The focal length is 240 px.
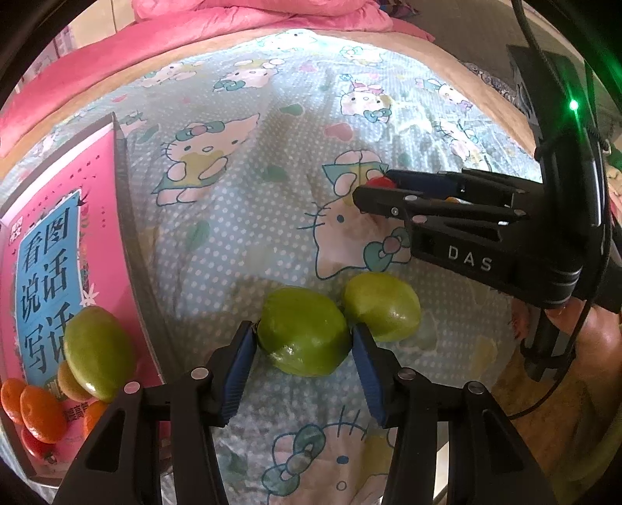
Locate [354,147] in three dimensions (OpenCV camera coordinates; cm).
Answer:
(4.6, -11.4, 20.8)

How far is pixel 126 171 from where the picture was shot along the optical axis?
0.528ft

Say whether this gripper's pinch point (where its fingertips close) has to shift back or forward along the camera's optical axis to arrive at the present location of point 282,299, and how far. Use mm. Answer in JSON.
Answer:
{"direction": "back", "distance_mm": 18}

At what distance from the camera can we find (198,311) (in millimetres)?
130

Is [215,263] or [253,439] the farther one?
[215,263]

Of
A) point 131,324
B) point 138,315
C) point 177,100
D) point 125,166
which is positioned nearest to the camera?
point 138,315

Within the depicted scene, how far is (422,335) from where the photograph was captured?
14.2cm

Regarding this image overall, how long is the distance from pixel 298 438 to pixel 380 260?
0.424 feet

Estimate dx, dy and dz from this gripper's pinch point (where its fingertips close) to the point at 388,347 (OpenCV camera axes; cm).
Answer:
(5.1, 1.6, 0.8)

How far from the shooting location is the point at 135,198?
15.6 centimetres

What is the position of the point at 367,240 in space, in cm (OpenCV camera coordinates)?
(4.4, -1.9, 17.1)

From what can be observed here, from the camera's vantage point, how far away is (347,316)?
0.129 metres

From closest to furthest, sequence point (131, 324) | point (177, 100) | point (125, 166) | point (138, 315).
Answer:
1. point (138, 315)
2. point (131, 324)
3. point (125, 166)
4. point (177, 100)

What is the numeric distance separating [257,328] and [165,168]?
163 mm

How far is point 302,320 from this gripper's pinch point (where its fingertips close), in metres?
0.028

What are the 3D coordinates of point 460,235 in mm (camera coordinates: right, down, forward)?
(63, -13, 83)

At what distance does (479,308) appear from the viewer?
0.492 feet

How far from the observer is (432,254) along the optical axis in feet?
0.315

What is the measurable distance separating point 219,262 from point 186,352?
5.8 centimetres

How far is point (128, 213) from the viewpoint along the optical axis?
13.7 centimetres

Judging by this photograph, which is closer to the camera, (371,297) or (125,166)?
(371,297)

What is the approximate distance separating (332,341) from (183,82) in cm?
38.3

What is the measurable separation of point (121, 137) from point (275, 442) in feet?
0.998

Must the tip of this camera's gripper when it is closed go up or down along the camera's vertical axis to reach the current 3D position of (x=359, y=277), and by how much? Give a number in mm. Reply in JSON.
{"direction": "up", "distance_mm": 28}

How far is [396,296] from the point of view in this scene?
0.126m

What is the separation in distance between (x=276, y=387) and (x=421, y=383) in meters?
0.082
